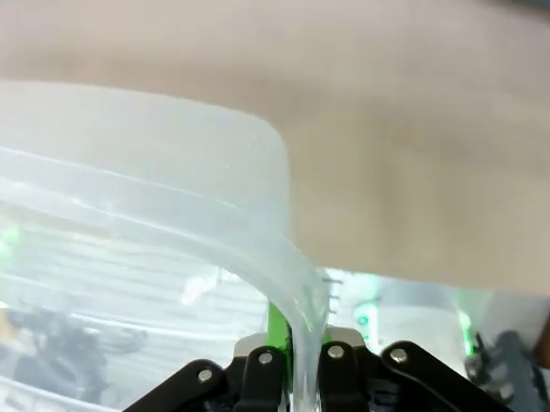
Judging by depth only, is point 522,378 nearer to the viewer than point 371,258? -> no
Which one is deeper in the image, point 445,246 or point 425,330? Use a full sentence. -> Given point 425,330 and point 445,246, the farther one from the lens is point 425,330.
Which is the more distant of point 335,245 and point 409,119? Use a full sentence. -> Looking at point 335,245 and point 409,119, the one further back is point 335,245.
Depth to point 514,42, please. Use a full sentence. -> From the lens, point 514,42 is about 27.1 centimetres away.
